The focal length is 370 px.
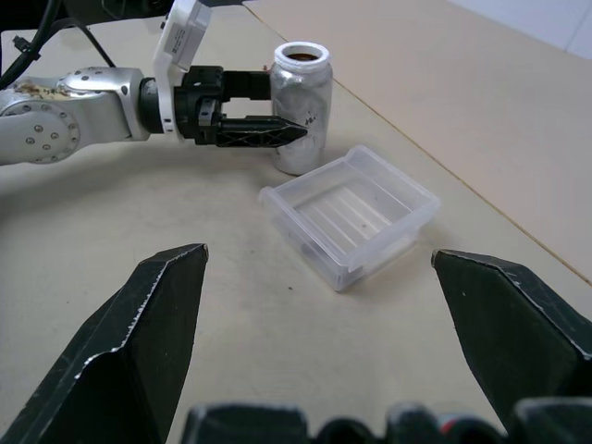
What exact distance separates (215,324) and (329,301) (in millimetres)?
80

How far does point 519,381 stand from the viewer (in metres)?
0.07

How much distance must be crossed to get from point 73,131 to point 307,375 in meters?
0.26

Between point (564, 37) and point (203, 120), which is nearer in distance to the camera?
point (203, 120)

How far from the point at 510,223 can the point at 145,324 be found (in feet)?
1.10

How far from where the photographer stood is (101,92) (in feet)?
0.96

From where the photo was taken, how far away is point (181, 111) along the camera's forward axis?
0.30m

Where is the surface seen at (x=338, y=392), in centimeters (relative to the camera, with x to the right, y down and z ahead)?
(2.8, 10.0, 21.3)

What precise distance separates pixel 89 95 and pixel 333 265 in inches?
9.20

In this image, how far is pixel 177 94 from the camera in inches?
11.55

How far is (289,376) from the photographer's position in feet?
0.72

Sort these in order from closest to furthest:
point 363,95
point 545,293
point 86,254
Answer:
point 545,293 < point 86,254 < point 363,95

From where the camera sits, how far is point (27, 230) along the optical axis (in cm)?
29.5

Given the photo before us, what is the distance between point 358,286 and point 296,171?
0.439 ft

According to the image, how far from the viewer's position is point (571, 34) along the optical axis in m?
0.57

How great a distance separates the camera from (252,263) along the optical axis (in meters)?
0.28

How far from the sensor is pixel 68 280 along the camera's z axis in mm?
265

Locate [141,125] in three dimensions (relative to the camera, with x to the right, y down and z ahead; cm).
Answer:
(-13.0, -8.4, 31.5)

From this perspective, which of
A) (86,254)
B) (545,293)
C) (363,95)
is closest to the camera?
(545,293)

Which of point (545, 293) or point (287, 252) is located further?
point (287, 252)

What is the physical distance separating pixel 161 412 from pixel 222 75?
0.30 meters

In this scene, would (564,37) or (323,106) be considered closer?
(323,106)

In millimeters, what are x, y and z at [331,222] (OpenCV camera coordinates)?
(34, 1, 308)
